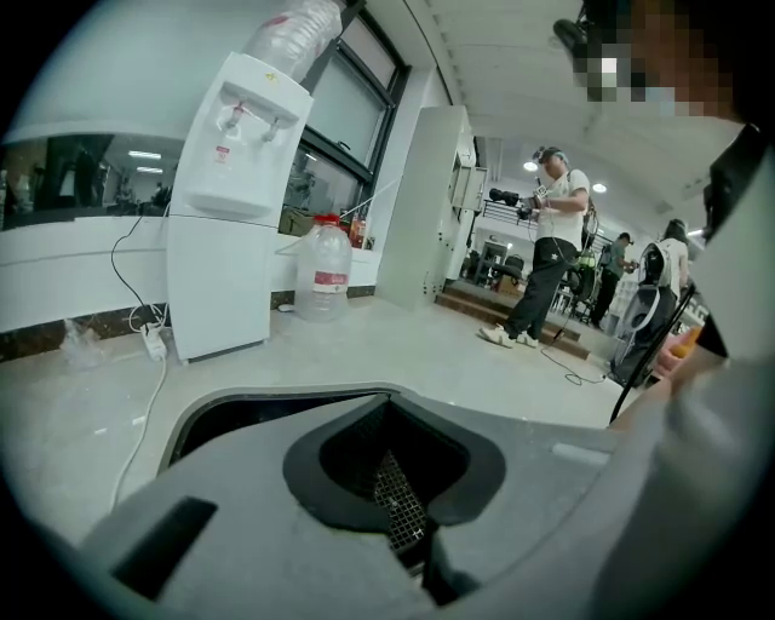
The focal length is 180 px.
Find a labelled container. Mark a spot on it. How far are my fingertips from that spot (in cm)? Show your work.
Where the fingertips would meet: pixel (398, 387), depth ~ 11.0 cm
Labelled container: pixel (327, 251), depth ~ 77.7 cm
Forward = object depth - fingertip depth = 77.7 - 11.0 = 66.7 cm
Right of the fingertips ~ -26.6 cm
Down from the fingertips ~ -28.6 cm
Straight-line distance = sqrt(forward**2 + right**2 + down**2) = sqrt(66.7**2 + (-26.6)**2 + (-28.6)**2) = 77.3 cm
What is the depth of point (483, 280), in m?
2.860
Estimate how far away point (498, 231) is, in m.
6.408
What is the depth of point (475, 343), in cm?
108.3
